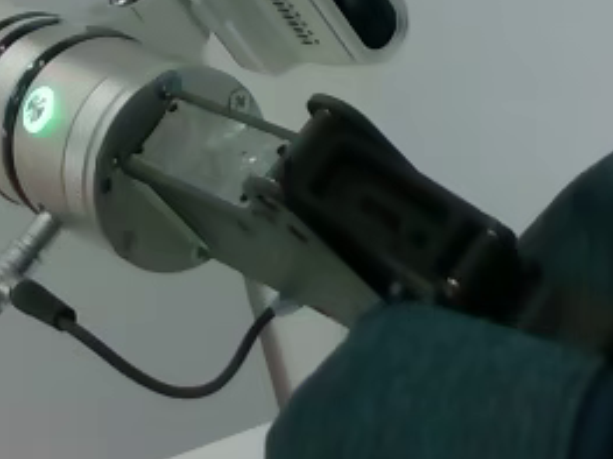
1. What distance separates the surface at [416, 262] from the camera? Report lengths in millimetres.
286 mm
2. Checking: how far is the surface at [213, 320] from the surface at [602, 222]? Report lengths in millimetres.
1339 mm
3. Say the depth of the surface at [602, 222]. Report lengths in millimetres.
271 mm
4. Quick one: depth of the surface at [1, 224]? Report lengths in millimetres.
1523 mm
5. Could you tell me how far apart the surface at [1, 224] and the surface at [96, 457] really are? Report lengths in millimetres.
288 mm
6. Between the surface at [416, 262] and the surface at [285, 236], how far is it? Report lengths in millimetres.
42 mm
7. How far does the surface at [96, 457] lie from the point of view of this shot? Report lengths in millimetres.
1591 mm
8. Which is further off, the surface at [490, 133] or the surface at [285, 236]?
The surface at [490, 133]
